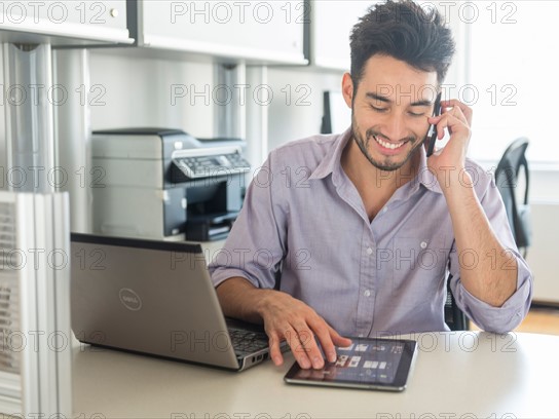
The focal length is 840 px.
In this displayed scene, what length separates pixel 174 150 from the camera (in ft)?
8.89

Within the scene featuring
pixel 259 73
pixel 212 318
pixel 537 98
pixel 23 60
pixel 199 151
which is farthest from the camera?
pixel 537 98

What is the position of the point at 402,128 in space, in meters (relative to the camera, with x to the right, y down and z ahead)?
(0.27, -0.17, 1.82)

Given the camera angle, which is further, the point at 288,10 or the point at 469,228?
the point at 288,10

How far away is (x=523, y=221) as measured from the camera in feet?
11.8

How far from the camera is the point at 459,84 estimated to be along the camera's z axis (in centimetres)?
521

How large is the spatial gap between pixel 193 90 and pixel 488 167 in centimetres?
243

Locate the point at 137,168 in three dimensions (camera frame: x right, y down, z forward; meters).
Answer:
(-0.46, -0.13, 2.71)

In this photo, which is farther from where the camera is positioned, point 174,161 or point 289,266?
point 174,161

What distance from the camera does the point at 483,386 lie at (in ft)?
4.37

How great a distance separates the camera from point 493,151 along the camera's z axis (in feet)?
16.8

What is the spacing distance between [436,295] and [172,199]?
1128mm

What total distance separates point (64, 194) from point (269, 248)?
0.90m

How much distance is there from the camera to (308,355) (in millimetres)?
1387

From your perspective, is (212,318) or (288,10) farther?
(288,10)

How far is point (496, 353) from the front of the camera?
59.7 inches

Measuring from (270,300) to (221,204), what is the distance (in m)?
1.54

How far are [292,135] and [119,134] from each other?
65.5 inches

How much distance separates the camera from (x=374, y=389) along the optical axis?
4.21ft

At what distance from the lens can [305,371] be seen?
1354 millimetres

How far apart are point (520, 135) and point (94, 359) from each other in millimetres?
4022

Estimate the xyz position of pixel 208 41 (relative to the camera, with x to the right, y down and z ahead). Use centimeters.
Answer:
(-23, -55, 274)

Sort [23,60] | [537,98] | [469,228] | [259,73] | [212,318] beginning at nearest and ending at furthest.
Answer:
[212,318] < [469,228] < [23,60] < [259,73] < [537,98]
